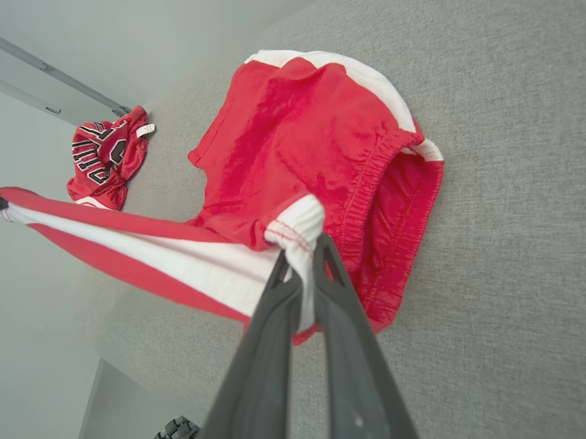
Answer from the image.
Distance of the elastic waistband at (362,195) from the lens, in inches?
7.2
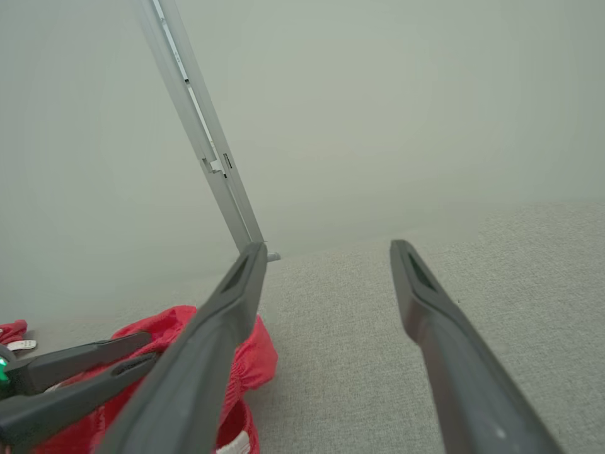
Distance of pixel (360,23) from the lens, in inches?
23.0
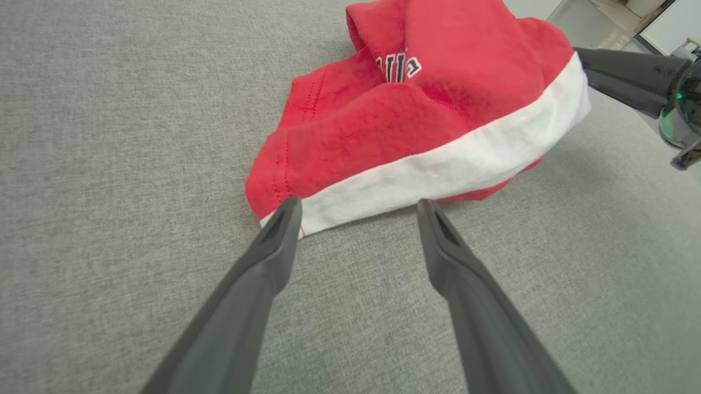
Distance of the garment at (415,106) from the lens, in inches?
4.8
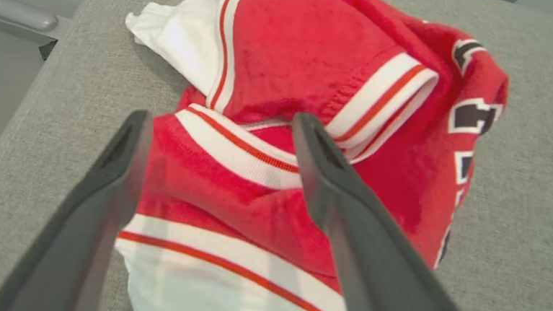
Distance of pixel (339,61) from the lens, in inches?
6.0
